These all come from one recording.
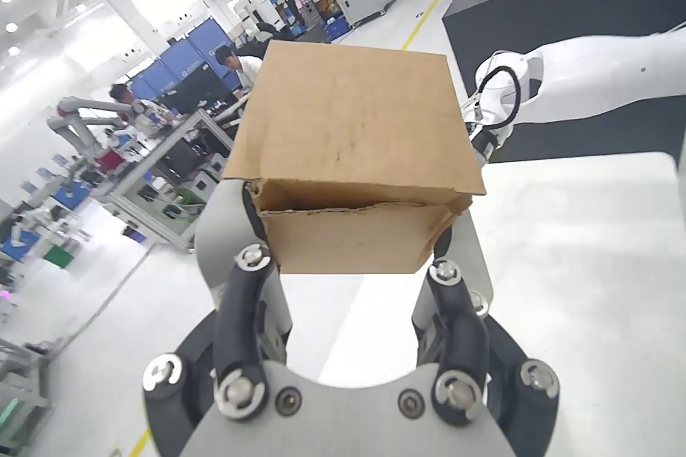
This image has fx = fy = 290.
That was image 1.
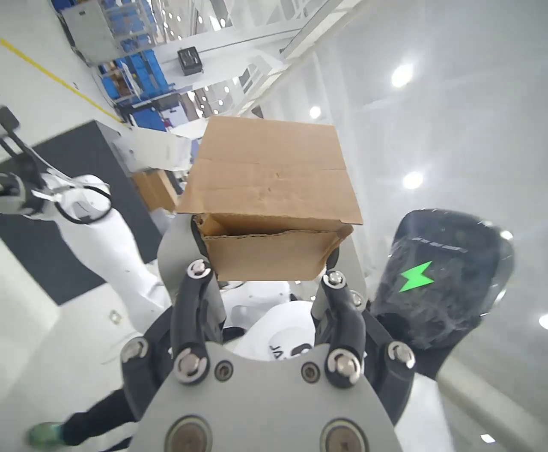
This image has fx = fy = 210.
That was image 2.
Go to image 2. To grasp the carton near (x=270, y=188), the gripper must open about 3.3 inches.
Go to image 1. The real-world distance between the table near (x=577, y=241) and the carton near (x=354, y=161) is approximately 24.3 inches.
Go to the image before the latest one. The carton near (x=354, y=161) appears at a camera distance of 3.7 inches.
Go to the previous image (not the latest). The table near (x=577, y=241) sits 20.9 inches from the camera.
